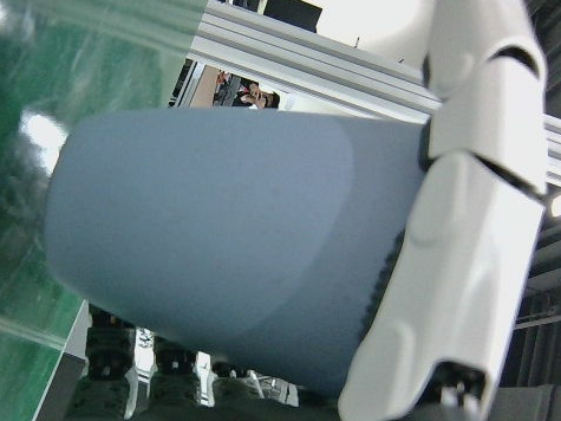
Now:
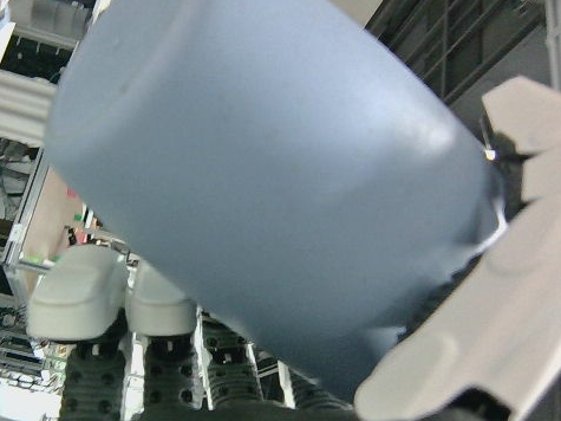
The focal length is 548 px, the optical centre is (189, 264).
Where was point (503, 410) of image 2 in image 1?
on the gripper
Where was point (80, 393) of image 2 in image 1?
moved
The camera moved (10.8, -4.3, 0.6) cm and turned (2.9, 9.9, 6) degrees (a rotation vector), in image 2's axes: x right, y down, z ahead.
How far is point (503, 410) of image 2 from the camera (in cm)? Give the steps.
Same point in image 1: it moves with the camera, so can't triangulate
Estimated depth ≈ 8.0 cm
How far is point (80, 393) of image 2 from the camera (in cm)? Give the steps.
Same point in image 1: it moved, so can't triangulate
Estimated depth ≈ 15.3 cm
